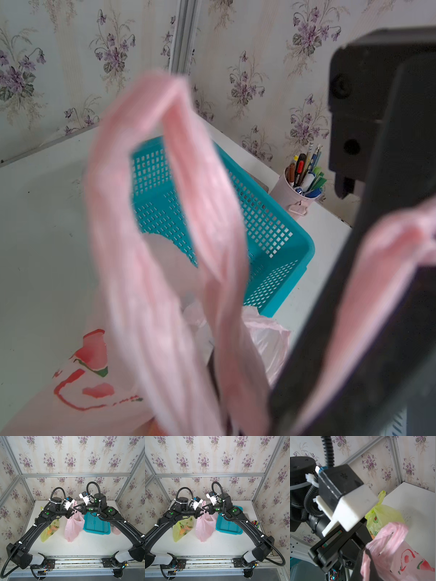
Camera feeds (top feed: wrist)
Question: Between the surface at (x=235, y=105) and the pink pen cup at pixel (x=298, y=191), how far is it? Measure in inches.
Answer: 14.7 inches

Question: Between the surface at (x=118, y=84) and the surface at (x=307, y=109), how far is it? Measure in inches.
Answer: 19.7 inches

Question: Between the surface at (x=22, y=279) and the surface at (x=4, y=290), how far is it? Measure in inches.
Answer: 0.9 inches

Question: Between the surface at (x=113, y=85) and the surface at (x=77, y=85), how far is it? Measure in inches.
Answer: 3.9 inches

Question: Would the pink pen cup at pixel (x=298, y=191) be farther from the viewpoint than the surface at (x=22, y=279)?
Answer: Yes

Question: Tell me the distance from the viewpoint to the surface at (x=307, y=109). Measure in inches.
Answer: 25.5 inches

